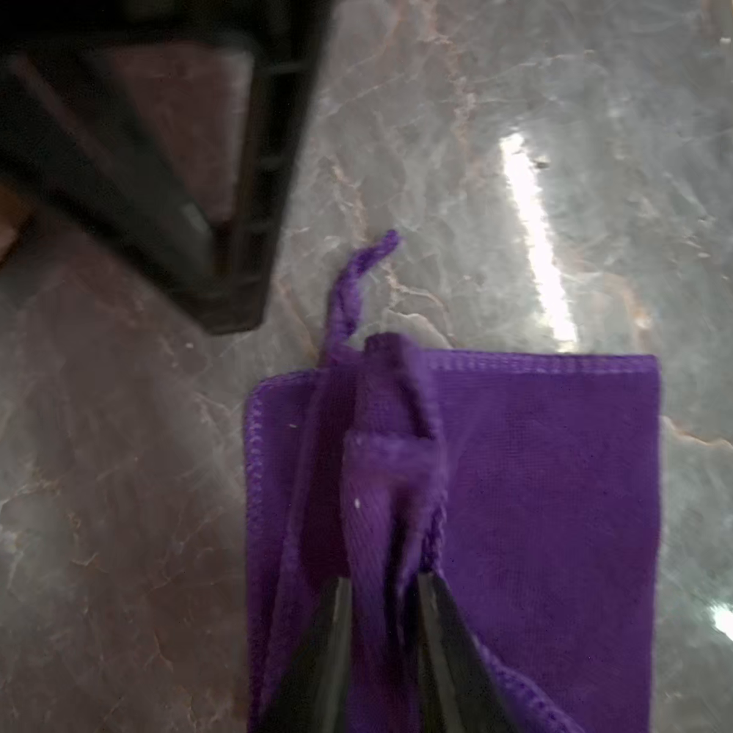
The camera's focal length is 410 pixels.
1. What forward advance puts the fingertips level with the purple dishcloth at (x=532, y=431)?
6.1 cm
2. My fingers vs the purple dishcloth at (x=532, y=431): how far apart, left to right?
Right 5.4 cm
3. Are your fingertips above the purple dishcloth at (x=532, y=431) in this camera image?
No
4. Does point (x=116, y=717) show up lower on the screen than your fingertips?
Yes
